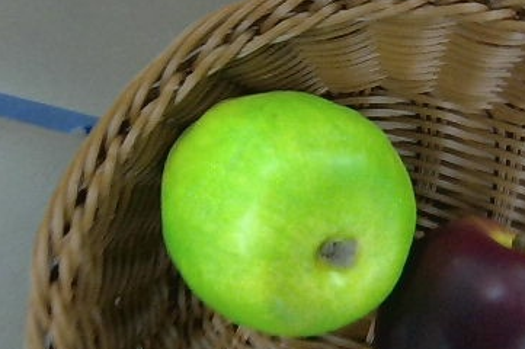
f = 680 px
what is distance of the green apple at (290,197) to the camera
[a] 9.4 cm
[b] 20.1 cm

b

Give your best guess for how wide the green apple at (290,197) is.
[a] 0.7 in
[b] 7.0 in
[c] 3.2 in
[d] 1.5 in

c

